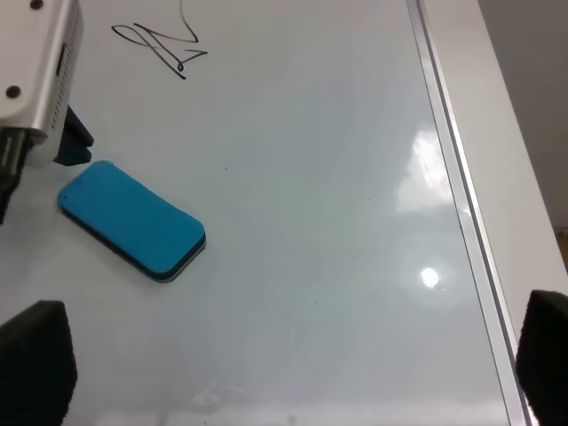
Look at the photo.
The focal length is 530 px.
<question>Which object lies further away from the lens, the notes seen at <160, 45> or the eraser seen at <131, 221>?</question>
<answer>The notes</answer>
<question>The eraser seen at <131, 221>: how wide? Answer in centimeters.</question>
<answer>~5.2 centimeters</answer>
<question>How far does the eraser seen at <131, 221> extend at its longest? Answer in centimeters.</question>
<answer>~11.2 centimeters</answer>
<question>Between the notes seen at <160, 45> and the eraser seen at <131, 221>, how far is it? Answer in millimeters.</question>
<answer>~223 millimeters</answer>
